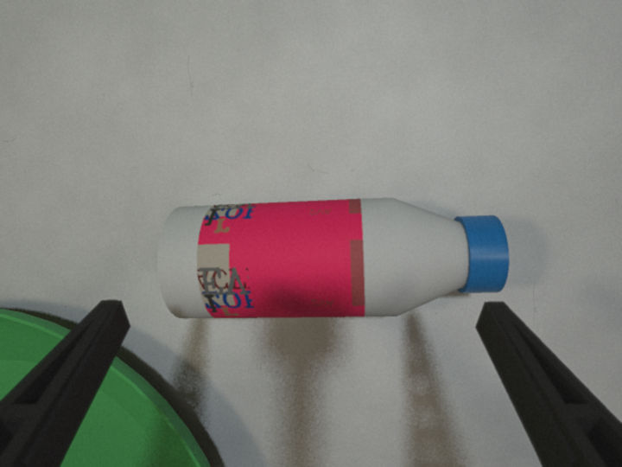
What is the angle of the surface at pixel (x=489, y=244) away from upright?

Approximately 66 degrees

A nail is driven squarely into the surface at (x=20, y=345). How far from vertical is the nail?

Approximately 18 degrees

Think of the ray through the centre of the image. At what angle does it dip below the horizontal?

Approximately 81 degrees

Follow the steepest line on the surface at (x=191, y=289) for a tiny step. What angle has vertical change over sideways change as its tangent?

Approximately 15 degrees

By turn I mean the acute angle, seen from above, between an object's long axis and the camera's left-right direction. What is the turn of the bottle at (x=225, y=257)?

Approximately 3 degrees

